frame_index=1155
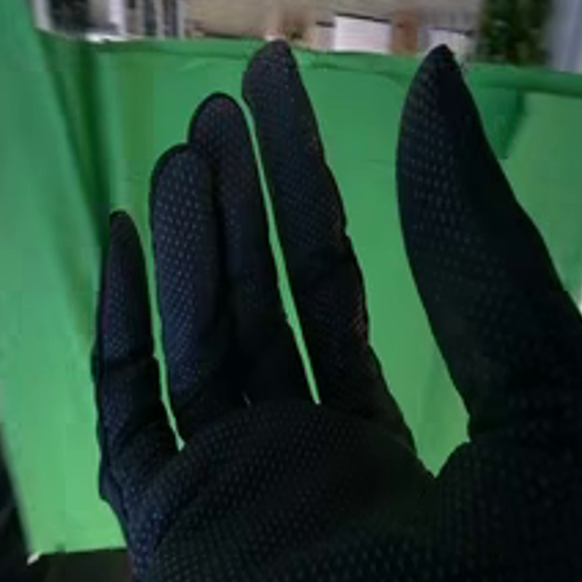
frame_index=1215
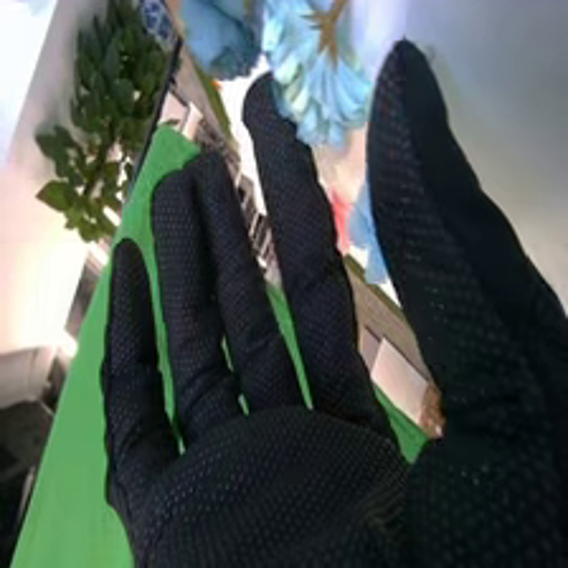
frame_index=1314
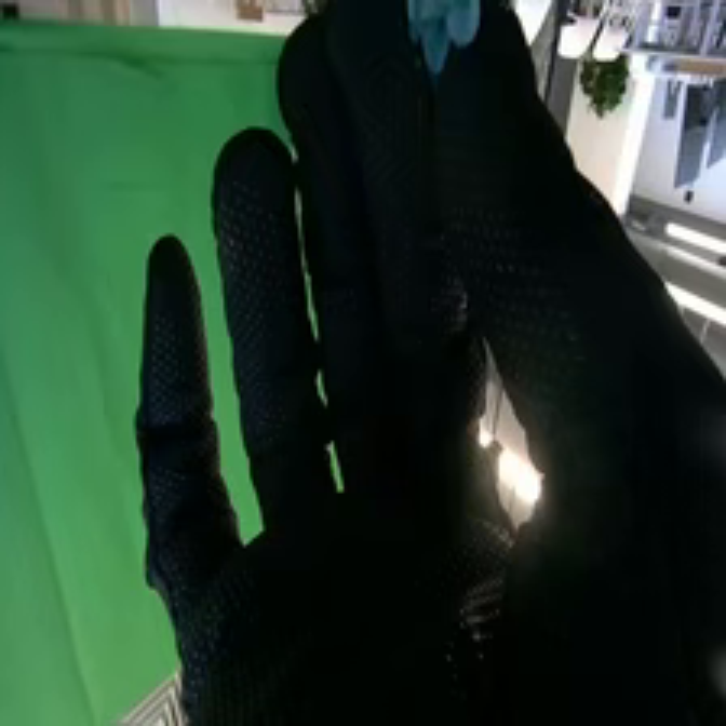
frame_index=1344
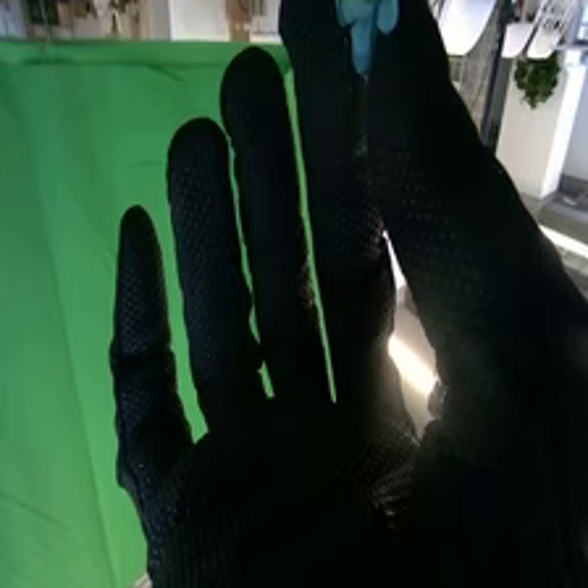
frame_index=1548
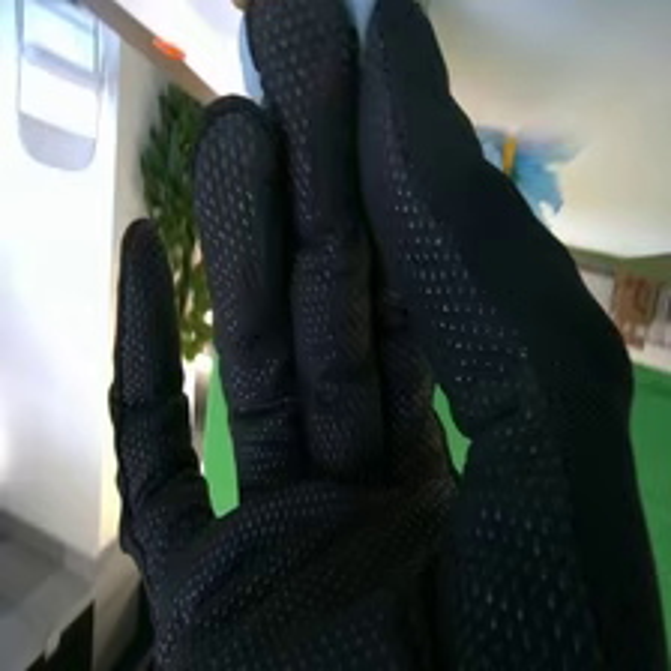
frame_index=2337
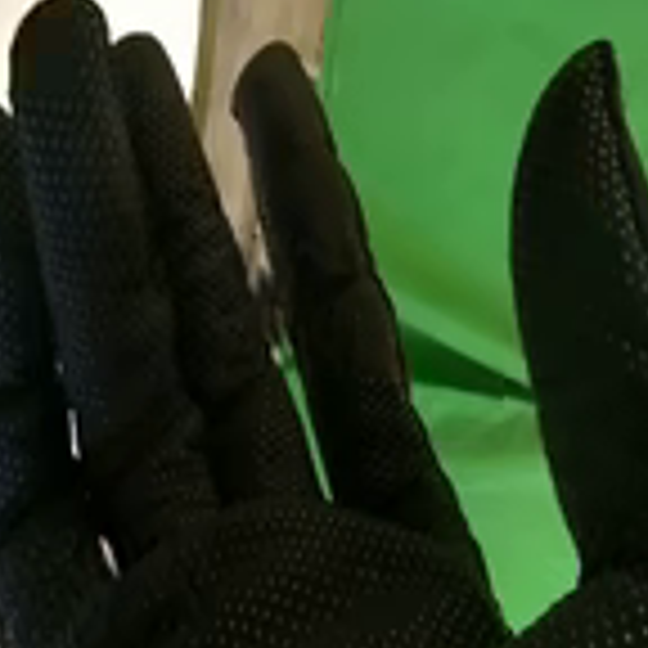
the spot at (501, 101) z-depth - 87.2cm.
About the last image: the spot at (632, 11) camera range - 87.0cm.
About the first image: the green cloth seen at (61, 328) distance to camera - 85.5cm.
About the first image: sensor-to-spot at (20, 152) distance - 72.9cm.
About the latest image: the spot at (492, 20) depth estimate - 87.2cm.
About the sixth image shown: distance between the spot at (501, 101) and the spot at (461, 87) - 6.9cm.
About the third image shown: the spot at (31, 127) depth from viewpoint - 65.1cm.
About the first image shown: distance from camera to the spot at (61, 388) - 89.6cm.
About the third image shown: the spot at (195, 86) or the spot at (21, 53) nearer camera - The spot at (21, 53).
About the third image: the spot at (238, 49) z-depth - 83.2cm.
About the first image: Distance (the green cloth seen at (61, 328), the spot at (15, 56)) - 39.8cm.
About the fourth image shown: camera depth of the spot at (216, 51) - 82.6cm.
